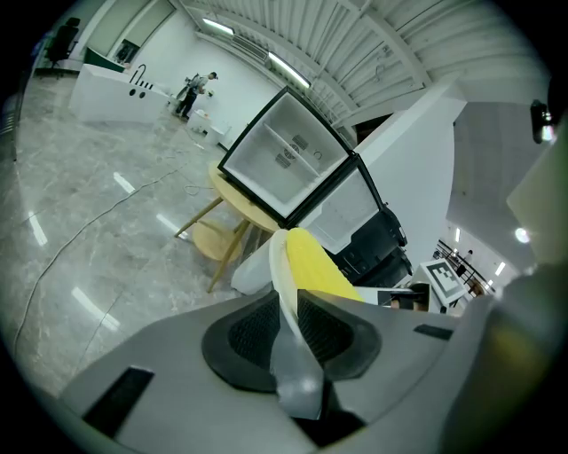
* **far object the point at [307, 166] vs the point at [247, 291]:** the point at [247, 291]
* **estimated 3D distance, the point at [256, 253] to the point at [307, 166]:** 75 centimeters
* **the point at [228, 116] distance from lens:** 300 centimeters
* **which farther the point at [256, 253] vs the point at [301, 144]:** the point at [256, 253]
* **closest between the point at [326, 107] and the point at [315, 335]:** the point at [315, 335]
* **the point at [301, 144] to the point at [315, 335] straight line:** 82 centimeters
